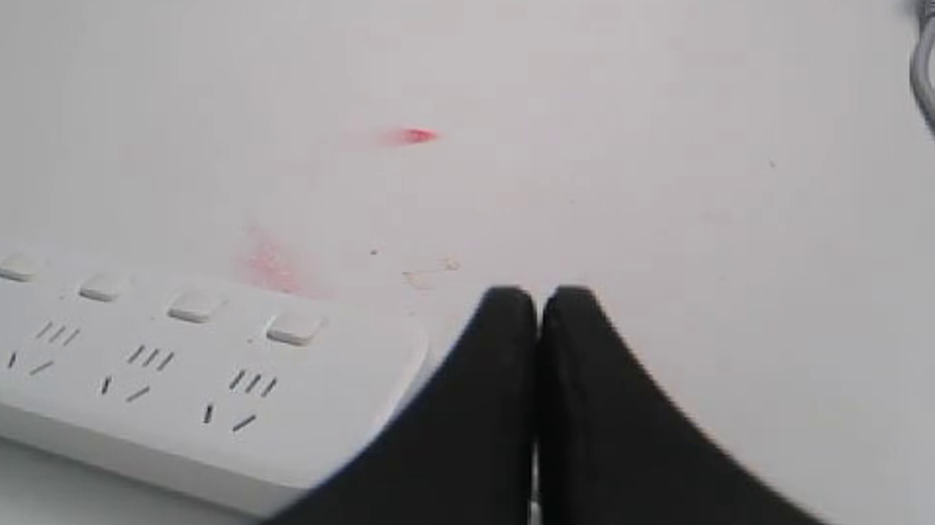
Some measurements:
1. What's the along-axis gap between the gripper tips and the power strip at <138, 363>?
~182 mm.
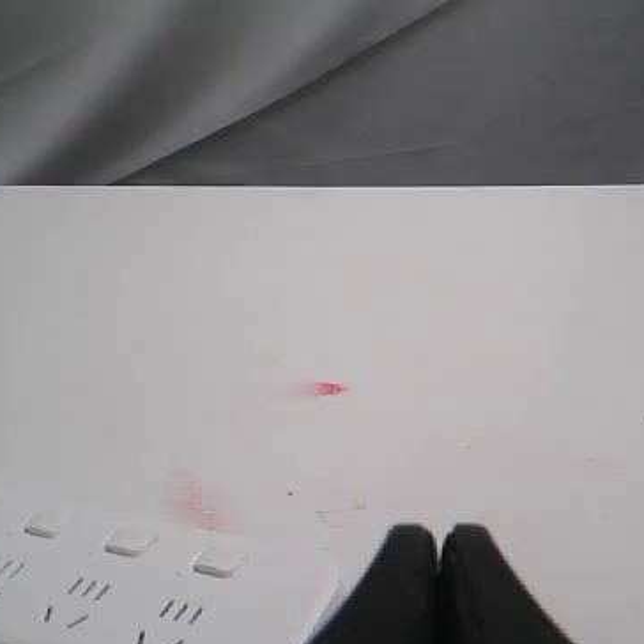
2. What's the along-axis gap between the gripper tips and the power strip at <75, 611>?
~173 mm.
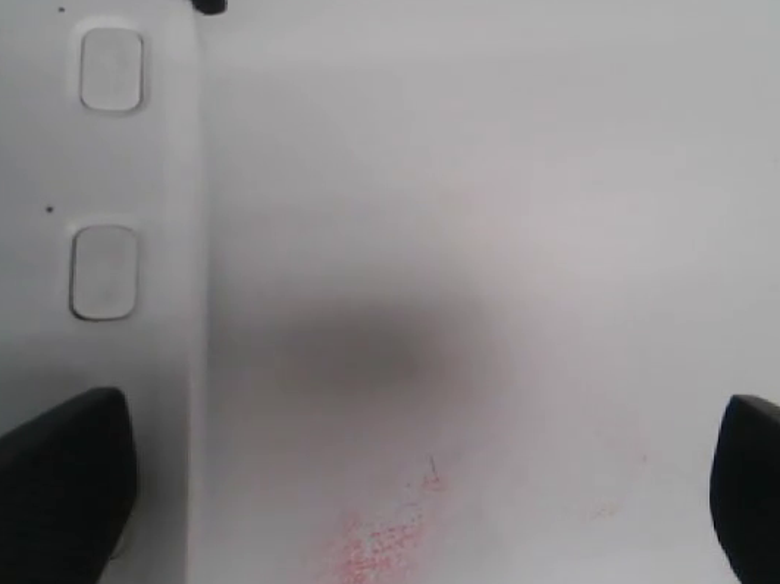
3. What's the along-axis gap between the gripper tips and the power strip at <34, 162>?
~39 mm.
